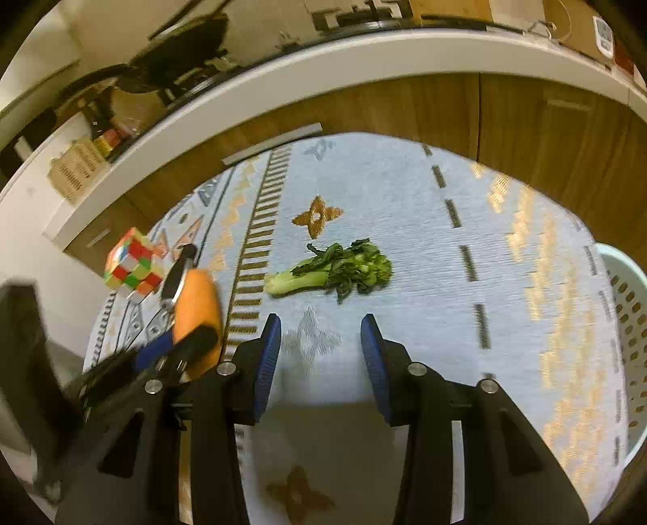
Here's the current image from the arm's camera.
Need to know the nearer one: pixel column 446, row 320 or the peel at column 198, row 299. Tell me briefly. Closer: pixel column 446, row 320
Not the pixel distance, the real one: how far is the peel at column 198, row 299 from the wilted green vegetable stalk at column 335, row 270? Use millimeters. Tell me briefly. Roughly 98 millimeters.
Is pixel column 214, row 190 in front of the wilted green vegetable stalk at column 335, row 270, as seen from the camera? Nope
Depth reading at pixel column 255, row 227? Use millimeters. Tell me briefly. 220 millimeters or so.
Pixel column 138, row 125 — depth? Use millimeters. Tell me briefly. I'd estimate 545 millimeters.
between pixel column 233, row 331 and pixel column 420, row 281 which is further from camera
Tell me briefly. That would be pixel column 233, row 331.
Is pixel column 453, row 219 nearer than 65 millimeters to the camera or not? Nope
